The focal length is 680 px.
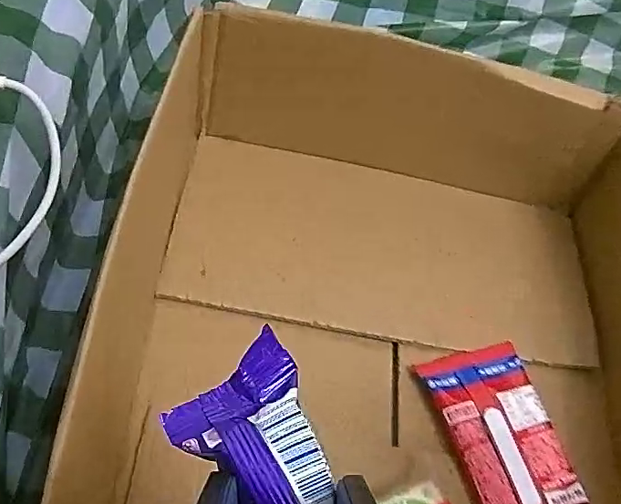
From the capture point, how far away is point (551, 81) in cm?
38.7

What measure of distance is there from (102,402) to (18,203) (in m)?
0.101

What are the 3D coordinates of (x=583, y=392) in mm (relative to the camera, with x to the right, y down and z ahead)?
(159, 79, 367)

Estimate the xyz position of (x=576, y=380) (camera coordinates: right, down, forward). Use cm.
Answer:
(15.6, 7.2, 37.1)

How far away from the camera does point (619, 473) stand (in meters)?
0.334

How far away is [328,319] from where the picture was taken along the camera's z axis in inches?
14.53

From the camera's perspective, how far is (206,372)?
33.4cm

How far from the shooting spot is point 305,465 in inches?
5.79

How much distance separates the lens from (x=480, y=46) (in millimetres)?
579

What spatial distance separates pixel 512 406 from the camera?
34.1 centimetres

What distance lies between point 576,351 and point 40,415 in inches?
12.11

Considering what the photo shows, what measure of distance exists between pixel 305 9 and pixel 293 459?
1.701 ft

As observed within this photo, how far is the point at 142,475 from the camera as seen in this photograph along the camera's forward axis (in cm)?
29.5

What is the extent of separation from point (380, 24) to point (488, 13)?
9.6 centimetres

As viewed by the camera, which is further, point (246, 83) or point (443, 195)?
point (443, 195)

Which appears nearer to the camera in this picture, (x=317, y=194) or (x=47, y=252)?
(x=47, y=252)

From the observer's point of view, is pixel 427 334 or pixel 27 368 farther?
pixel 427 334
